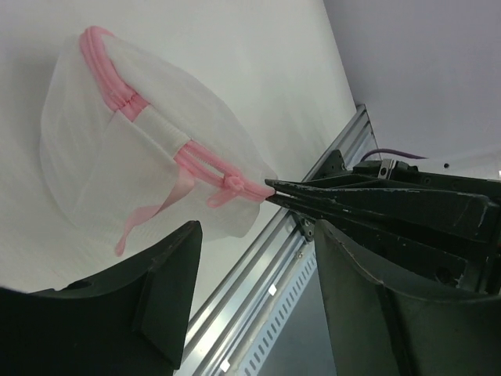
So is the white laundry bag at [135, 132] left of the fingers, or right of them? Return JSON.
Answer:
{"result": "left"}
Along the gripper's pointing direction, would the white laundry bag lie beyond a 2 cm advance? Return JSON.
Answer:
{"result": true}
